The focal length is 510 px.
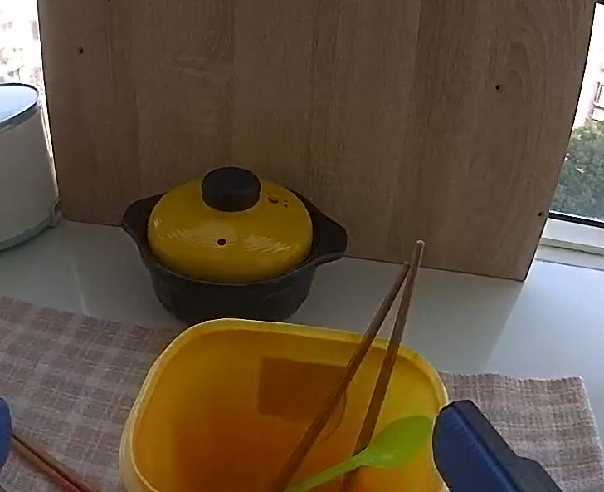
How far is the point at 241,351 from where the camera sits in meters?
0.27

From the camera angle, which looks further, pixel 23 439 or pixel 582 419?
pixel 582 419

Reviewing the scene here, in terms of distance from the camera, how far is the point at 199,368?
26.6cm

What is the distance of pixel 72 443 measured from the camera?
0.33 metres

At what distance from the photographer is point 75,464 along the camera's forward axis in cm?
32.0

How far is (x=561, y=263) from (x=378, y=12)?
0.38 m

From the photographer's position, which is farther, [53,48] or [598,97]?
[598,97]

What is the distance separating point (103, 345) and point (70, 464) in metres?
0.12

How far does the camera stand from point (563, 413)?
393mm

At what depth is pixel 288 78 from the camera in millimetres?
463

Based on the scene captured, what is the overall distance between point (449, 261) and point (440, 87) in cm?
19.2

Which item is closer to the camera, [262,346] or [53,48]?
[262,346]

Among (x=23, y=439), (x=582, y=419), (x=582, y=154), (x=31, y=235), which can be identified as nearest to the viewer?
(x=23, y=439)

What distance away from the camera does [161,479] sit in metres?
0.24

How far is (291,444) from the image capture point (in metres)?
0.31

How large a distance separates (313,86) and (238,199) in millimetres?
137

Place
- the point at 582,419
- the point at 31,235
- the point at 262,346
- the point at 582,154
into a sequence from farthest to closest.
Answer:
1. the point at 582,154
2. the point at 31,235
3. the point at 582,419
4. the point at 262,346

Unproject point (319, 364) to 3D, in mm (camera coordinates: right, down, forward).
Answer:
(10, 64, 276)

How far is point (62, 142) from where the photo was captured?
51.7 centimetres

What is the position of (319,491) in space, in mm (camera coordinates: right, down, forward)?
(17, 167, 322)

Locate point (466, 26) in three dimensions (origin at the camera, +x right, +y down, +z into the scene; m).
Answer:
(0.156, -0.196, 0.419)

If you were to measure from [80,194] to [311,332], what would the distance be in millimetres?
400

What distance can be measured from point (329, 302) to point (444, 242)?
14.6 centimetres
